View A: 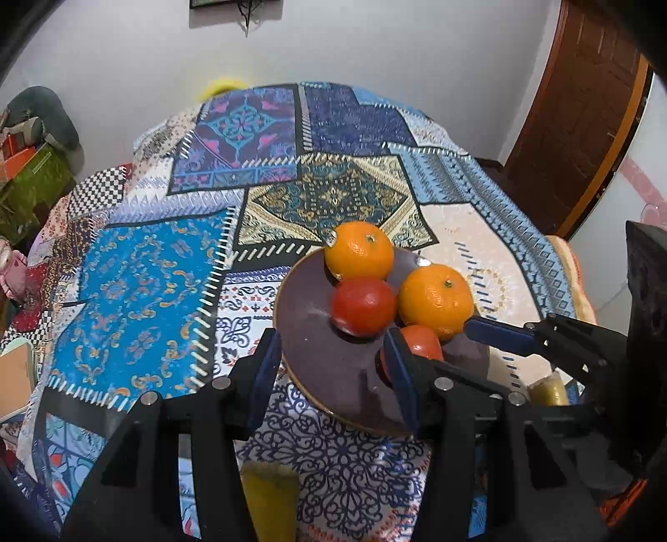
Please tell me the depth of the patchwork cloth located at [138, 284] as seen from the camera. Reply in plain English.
Its depth is about 20.9 cm.
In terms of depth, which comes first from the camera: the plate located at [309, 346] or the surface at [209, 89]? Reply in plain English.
The plate located at [309, 346] is in front.
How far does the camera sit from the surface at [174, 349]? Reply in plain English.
About 16.9 cm.
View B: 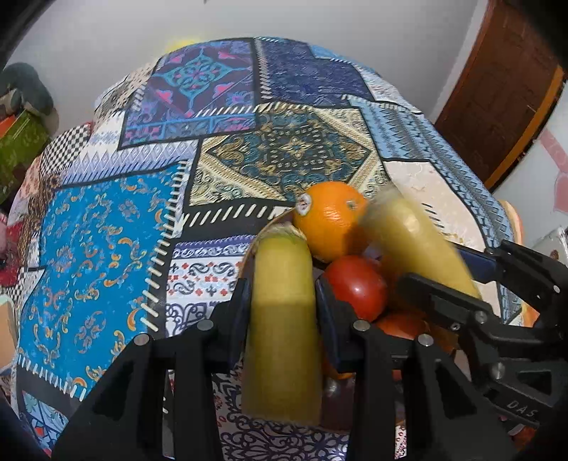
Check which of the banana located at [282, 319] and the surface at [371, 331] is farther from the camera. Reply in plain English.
Farther: the banana located at [282, 319]
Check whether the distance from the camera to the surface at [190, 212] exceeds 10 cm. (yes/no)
yes
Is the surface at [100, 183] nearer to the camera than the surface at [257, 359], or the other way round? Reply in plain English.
The nearer one is the surface at [257, 359].
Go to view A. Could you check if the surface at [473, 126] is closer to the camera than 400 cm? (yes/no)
yes
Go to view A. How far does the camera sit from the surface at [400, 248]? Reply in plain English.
The surface at [400, 248] sits about 27.4 cm away.
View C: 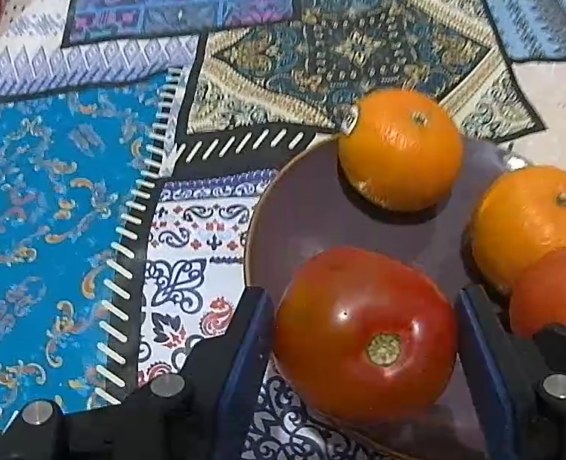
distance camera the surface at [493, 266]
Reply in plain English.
Close to 18.7 cm.
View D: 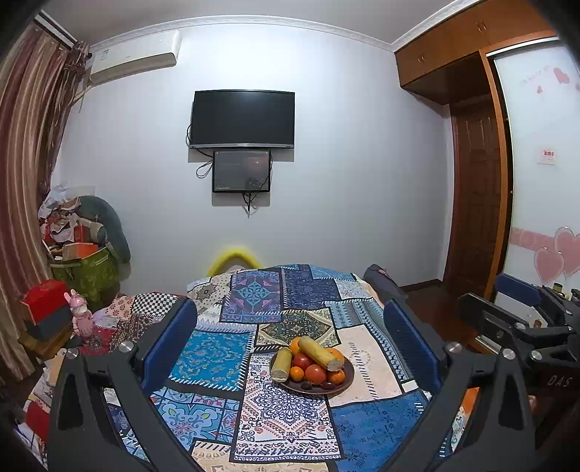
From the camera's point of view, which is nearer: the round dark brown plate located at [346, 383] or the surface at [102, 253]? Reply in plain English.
The round dark brown plate located at [346, 383] is closer to the camera.
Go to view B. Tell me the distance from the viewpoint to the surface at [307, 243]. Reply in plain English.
Close to 14.9 cm.
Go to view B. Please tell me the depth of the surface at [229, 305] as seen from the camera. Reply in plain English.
Estimated at 9.2 cm.
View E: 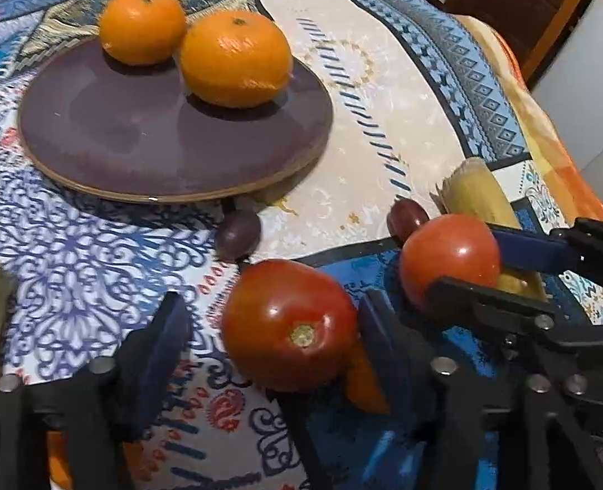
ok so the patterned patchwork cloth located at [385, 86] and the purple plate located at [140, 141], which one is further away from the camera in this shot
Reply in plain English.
My answer is the patterned patchwork cloth.
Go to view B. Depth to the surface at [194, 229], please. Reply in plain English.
It's roughly 17.4 cm from the lens.
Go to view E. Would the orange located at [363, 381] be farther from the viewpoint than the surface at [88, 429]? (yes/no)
yes
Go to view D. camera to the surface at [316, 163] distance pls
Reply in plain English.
About 162.7 cm.
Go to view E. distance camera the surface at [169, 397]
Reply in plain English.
Somewhere near 11.2 cm.
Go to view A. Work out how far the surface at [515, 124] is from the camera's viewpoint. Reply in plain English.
146.7 cm from the camera.
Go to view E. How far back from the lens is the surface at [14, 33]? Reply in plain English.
I'd say 21.1 cm.
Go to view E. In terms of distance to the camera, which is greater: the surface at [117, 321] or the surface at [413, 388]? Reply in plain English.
My answer is the surface at [117, 321].
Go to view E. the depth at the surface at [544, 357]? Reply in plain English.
Depth: 8.1 cm.
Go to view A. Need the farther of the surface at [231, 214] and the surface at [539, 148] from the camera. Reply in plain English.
Looks like the surface at [539, 148].
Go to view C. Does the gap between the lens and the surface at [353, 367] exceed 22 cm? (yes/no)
no
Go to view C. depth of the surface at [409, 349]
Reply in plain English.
Somewhere near 10.2 cm.
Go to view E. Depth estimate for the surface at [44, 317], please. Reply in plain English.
I'd say 11.2 cm.
